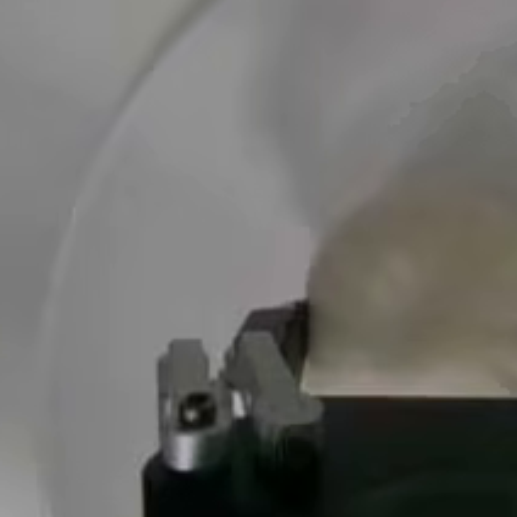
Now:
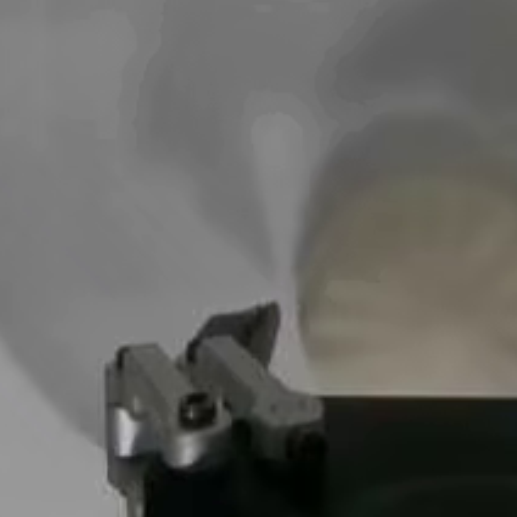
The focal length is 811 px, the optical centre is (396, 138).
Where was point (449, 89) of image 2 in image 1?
out of view
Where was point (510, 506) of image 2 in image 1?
on the gripper
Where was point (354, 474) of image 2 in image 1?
on the gripper
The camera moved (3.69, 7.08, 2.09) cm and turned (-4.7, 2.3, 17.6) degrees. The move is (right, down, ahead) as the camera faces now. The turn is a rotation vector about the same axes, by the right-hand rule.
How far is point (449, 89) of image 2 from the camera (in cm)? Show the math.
In image 1: out of view, so can't triangulate
Estimated depth ≈ 25.1 cm
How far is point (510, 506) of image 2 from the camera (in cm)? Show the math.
In image 1: it moves with the camera, so can't triangulate
Estimated depth ≈ 13.6 cm
